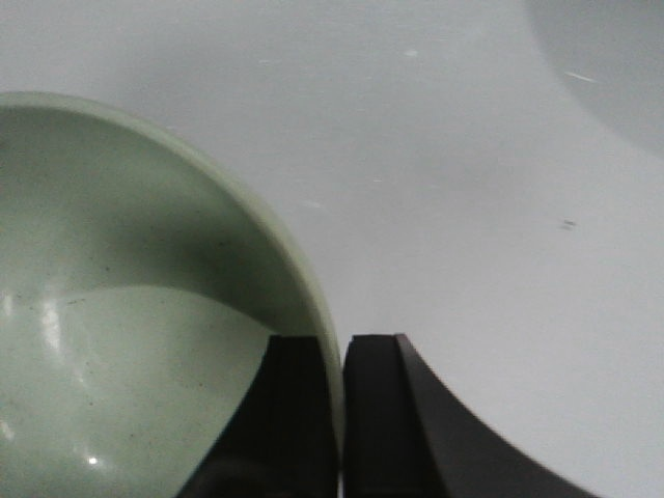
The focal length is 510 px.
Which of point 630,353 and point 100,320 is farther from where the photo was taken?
point 630,353

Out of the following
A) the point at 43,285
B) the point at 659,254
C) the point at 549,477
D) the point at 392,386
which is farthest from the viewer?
the point at 659,254

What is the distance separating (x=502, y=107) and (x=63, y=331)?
0.658ft

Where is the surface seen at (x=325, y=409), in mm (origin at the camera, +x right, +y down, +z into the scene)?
(-1, 29, 87)

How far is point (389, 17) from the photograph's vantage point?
242mm

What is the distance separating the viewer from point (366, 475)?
76 mm

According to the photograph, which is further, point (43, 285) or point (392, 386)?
point (43, 285)

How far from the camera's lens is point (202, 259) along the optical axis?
162mm

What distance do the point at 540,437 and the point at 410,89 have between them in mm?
171

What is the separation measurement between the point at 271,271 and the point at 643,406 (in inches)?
7.26

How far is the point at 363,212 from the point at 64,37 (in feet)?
0.572

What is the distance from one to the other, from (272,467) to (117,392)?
10.5cm

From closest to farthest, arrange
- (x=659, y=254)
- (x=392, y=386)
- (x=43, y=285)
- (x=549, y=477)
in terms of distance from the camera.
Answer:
(x=549, y=477)
(x=392, y=386)
(x=43, y=285)
(x=659, y=254)

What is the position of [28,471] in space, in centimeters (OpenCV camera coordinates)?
(-8.7, 6.8, 14.9)

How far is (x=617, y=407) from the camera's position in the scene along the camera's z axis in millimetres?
231

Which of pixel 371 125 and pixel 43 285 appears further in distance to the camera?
pixel 371 125

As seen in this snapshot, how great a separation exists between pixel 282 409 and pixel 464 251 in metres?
0.168

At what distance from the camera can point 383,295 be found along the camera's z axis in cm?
24.2

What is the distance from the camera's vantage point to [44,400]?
0.156m

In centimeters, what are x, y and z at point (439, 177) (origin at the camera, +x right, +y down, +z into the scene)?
(5.2, -2.8, 23.9)

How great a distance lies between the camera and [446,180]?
23.9cm

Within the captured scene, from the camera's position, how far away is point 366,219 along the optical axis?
0.243 meters

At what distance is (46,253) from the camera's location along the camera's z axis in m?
0.158
